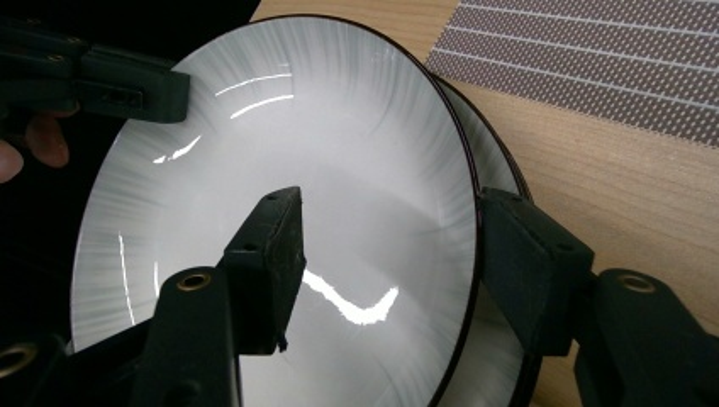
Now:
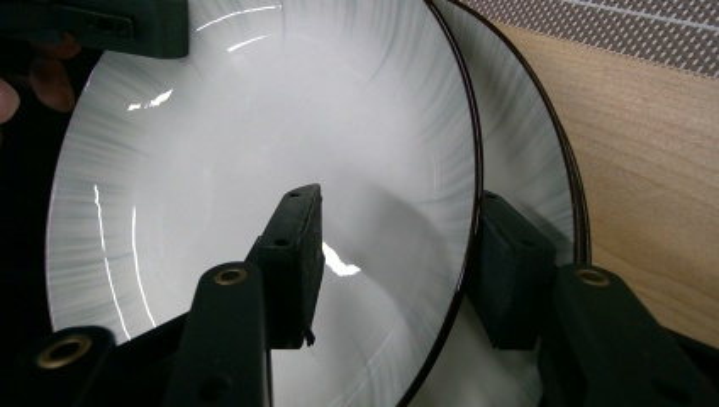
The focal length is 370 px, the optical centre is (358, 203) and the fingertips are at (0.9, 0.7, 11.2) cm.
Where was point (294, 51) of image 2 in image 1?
[304, 109]
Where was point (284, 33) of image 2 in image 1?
[294, 95]
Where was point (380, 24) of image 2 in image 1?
[380, 85]
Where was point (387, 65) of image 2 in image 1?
[388, 118]
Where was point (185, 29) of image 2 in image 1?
[186, 99]
